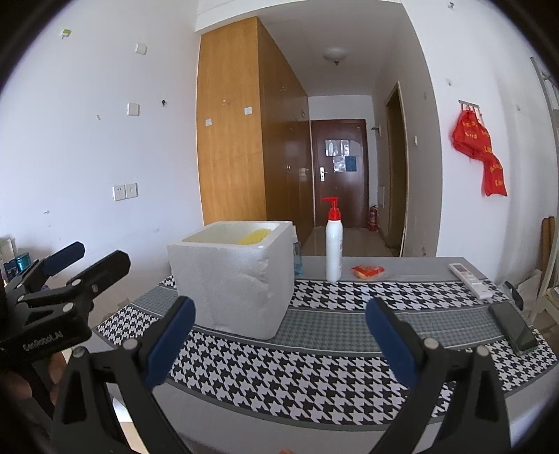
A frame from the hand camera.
1. I need to know: is the spot at (321, 139) over 2000 mm from the camera? True or false?
true
2. I need to know: is the spot at (116, 344) over 100 mm from the camera? True or false?
true
3. I need to know: is the spot at (331, 244) over 800 mm from the camera? True or false?
false
4. I need to know: is the spot at (384, 266) over 1000 mm from the camera? True or false?
false
5. I need to know: is the spot at (156, 198) over 2200 mm from the camera? True or false?
false
6. I need to know: is the spot at (360, 242) over 2400 mm from the camera? True or false?
true
7. What's the depth of the spot at (243, 380) in this frame, in mm?
240
8. Report the point-to-point distance between the spot at (321, 139) and the spot at (156, 198). Report lengths in mm.
3217
